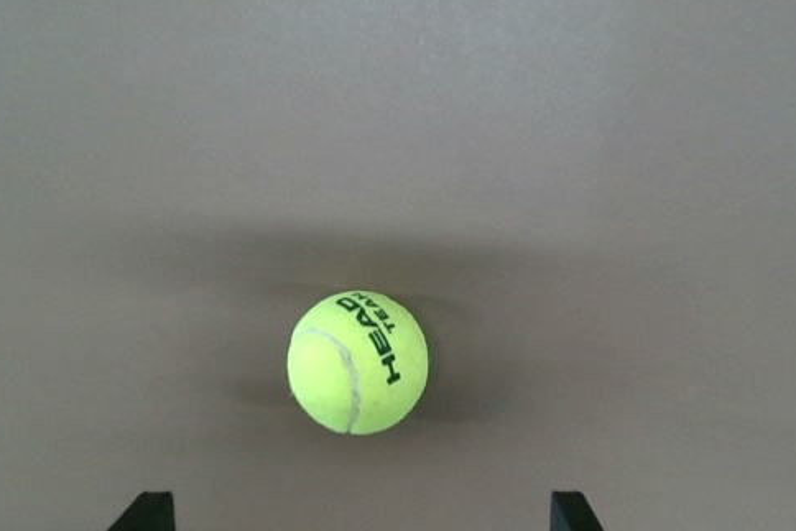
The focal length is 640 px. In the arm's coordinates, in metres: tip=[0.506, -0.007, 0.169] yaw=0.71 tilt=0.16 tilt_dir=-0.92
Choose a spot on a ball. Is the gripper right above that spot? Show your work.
Ball: at (357, 360)
Spot straight below the gripper: (383, 336)
Gap right in the picture ≈ -0.011 m
Gap up in the picture ≈ -0.009 m
Picture right, in the arm's axes = (cos(yaw), sin(yaw)) = (cos(0.71), sin(0.71)) = (0.758, 0.652)
Picture up, in the arm's axes = (-sin(yaw), cos(yaw)) = (-0.652, 0.758)
Move = gap right × picture right + gap up × picture up = -0.011 × (0.758, 0.652) + (-0.009) × (-0.652, 0.758) = (-0.002, -0.014) m
Goal = tip + move = (0.506, -0.007) + (-0.002, -0.014) = (0.504, -0.021) m
Distance to move = √((-0.002)² + (-0.014)²) = 0.014 m
Lined up (within 0.02 m)? 0.014 < 0.02, so yes
